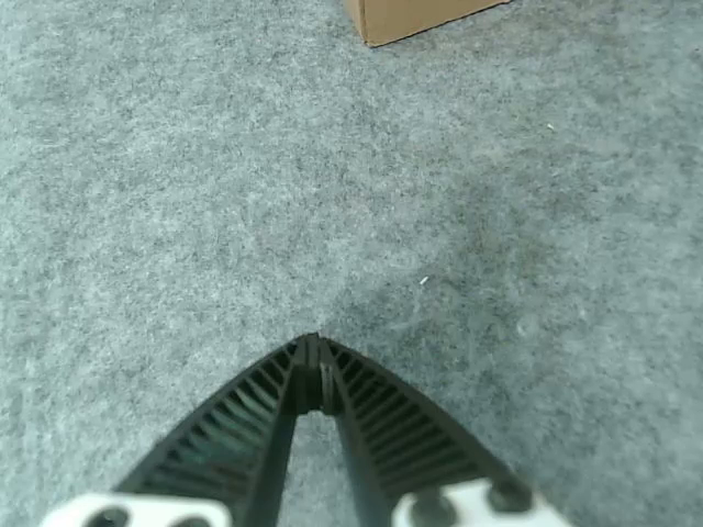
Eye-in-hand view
The camera is separated from the spot at pixel (564, 124) by 195 mm.
The distance from the spot at pixel (386, 189) to the spot at pixel (381, 449) is 121 mm.
Measured from the camera, the spot at pixel (247, 224) is 191 mm away.
